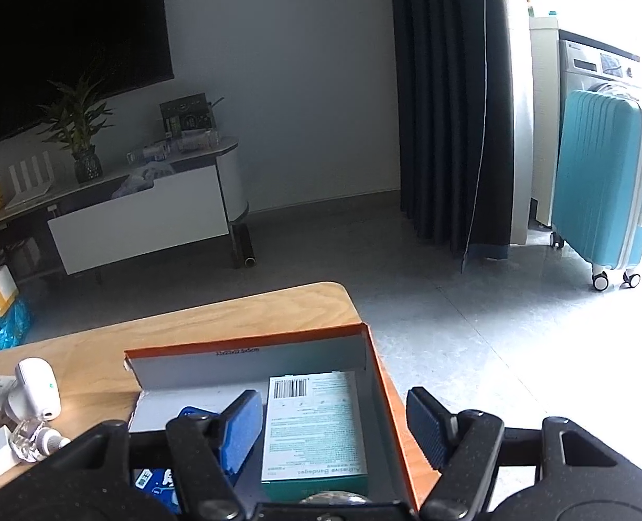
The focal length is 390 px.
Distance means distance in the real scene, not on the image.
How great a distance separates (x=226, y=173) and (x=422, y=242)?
718 mm

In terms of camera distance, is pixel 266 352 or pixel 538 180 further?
pixel 538 180

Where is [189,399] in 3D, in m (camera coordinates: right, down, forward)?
(-0.117, 0.120, 0.315)

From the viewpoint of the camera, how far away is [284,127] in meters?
1.475

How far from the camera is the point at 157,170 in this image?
1120mm

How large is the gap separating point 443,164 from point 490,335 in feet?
1.891

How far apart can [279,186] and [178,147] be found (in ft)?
1.530

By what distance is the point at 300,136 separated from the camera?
150.2 centimetres

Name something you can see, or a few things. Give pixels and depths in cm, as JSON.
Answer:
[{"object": "teal bandage box", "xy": [314, 434], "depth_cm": 23.7}]

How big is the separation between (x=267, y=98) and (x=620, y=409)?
1.496m

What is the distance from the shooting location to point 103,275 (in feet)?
4.732

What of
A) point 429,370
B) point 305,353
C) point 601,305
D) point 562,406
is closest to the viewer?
point 305,353

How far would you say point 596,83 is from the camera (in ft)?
3.718

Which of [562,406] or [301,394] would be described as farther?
[562,406]

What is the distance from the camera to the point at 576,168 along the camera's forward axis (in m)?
1.070

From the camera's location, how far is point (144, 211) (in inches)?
43.40

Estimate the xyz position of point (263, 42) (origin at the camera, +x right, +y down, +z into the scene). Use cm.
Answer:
(-22.1, -83.1, 131.2)

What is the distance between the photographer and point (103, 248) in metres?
1.118
